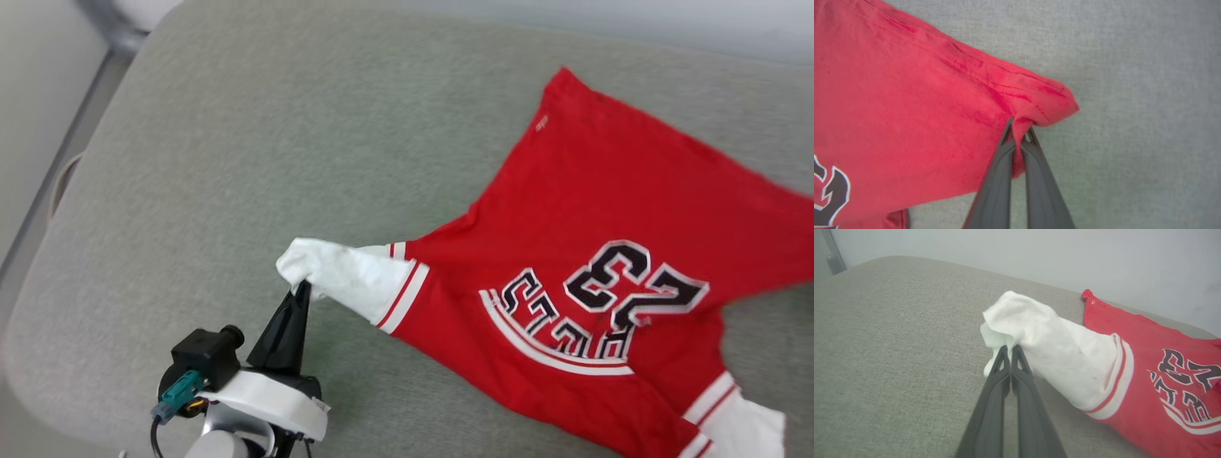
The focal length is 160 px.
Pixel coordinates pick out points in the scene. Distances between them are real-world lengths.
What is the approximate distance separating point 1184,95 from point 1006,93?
6.68 inches

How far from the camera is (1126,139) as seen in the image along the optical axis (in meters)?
0.14

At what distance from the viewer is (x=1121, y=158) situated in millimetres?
137

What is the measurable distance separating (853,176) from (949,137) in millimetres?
106

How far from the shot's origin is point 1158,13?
14.9cm

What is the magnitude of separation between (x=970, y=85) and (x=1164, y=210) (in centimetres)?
21.4

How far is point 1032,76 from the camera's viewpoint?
140mm

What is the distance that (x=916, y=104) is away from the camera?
147 millimetres

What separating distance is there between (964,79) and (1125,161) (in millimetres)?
165

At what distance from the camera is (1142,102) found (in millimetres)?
140

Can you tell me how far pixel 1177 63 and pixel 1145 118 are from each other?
0.07 m

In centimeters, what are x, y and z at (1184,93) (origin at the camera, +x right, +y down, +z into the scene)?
(16.1, -1.8, 14.1)

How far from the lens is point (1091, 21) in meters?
0.15

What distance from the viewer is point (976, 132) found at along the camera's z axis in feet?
0.47

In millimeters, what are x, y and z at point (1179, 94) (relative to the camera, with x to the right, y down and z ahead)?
(155, -17, 141)

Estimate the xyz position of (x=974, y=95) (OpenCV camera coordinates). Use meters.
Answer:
(-0.039, -0.015, 0.144)

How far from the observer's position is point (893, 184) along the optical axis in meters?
0.14

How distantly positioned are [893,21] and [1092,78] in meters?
0.21
